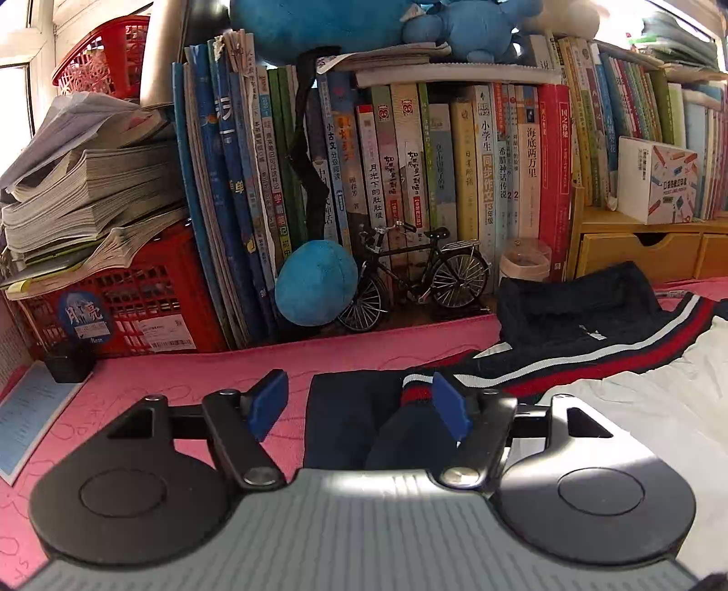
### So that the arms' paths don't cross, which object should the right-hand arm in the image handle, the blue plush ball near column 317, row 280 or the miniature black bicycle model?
The miniature black bicycle model.

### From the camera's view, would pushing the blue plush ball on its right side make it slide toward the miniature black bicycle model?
No.

